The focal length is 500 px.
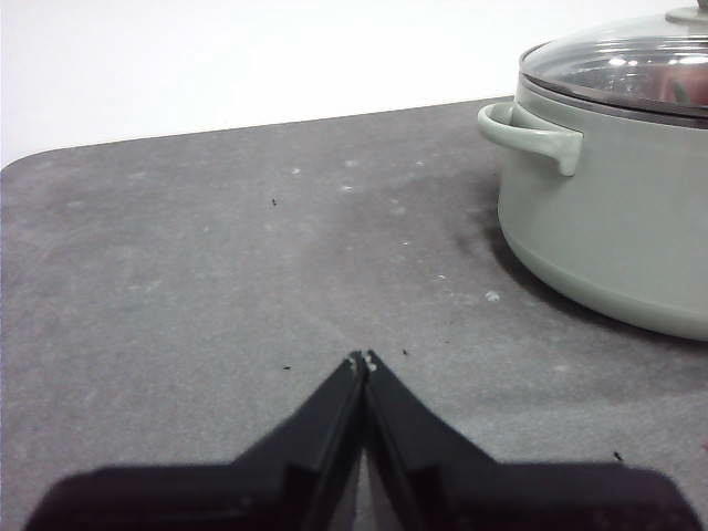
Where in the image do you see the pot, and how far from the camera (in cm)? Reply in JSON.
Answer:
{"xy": [608, 221], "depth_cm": 27.7}

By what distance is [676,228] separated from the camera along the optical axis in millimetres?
254

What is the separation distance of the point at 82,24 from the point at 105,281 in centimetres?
42.1

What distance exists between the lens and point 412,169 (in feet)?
1.83

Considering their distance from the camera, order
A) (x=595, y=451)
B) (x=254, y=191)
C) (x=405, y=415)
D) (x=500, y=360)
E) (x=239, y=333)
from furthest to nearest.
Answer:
(x=254, y=191), (x=239, y=333), (x=500, y=360), (x=595, y=451), (x=405, y=415)

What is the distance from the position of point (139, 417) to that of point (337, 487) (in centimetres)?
22.3

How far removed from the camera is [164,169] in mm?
605

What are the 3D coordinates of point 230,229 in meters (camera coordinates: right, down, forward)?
(-0.121, -0.034, 0.463)

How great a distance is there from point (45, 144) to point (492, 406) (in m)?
0.70

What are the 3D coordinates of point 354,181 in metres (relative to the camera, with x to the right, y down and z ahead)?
(-0.008, -0.091, 0.541)

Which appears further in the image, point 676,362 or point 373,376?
point 676,362

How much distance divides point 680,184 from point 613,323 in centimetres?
10.6

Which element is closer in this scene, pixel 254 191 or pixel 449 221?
pixel 449 221

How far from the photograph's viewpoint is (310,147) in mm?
647

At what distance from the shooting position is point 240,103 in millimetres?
724

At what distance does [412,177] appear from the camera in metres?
0.54

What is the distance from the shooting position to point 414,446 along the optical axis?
0.08m

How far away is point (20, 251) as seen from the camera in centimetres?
45.0
